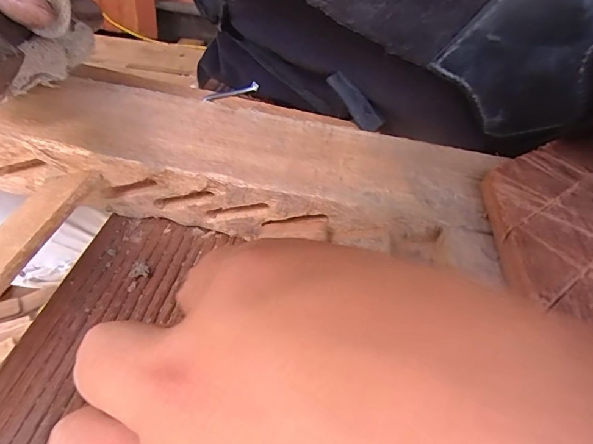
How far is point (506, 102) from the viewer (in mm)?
182

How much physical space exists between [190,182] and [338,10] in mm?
93

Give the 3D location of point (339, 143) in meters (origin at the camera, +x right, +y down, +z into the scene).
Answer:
(0.021, -0.039, 0.205)

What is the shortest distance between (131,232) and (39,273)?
263mm

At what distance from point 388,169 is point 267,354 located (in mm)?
143

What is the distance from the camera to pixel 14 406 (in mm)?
132

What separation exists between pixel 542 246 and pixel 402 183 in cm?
6.0

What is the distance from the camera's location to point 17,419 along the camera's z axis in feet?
0.42

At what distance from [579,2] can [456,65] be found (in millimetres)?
43

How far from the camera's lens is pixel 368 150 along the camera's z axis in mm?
204

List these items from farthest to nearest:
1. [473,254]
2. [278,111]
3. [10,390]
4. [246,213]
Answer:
[278,111] > [246,213] > [473,254] > [10,390]

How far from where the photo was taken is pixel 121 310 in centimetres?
16.2

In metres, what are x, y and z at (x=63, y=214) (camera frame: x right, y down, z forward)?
(-0.092, -0.003, 0.161)

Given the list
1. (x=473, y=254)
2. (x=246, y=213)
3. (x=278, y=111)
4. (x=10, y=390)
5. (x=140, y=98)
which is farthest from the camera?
(x=278, y=111)

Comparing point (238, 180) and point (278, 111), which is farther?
point (278, 111)

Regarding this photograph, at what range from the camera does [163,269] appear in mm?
178

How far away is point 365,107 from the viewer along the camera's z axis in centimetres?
21.3

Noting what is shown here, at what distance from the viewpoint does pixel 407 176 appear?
19.2cm

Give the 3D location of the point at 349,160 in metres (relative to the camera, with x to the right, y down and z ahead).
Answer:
(0.025, -0.029, 0.195)

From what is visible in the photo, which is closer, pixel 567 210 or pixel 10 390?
pixel 10 390

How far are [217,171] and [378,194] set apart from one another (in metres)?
0.07

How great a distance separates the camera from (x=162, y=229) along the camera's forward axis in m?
0.20

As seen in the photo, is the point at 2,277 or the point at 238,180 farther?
the point at 238,180
